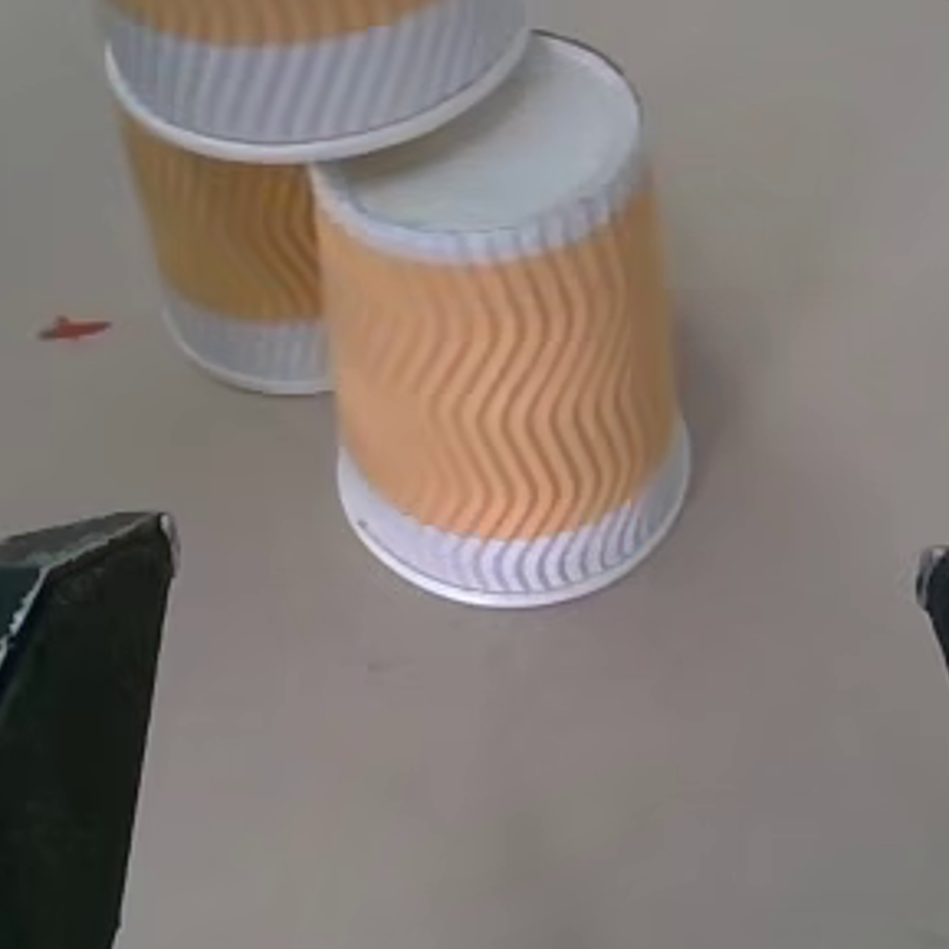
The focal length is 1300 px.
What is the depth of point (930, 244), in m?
0.300
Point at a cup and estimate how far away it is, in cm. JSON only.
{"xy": [490, 251], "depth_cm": 19.9}
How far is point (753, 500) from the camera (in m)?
0.262
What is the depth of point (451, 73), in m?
0.205
